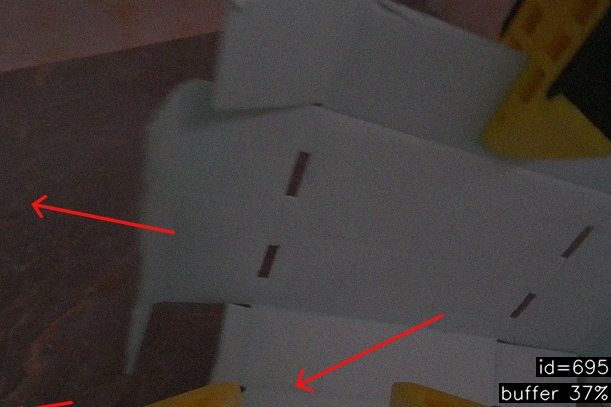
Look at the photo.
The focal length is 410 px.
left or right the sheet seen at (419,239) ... Right.
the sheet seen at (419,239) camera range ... 18 centimeters.
